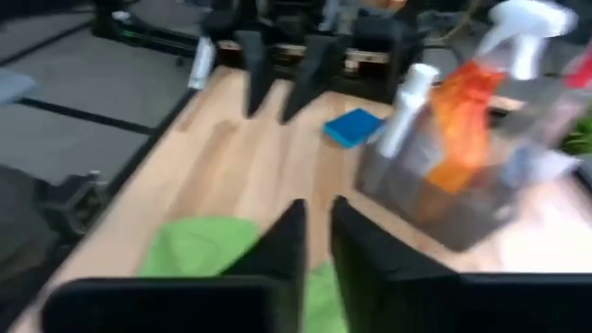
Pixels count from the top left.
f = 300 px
Where is the green cloth at (198, 244) relative to my fingertips, in my own frame? left: 0.116 metres, down: 0.142 metres, forward: 0.183 metres
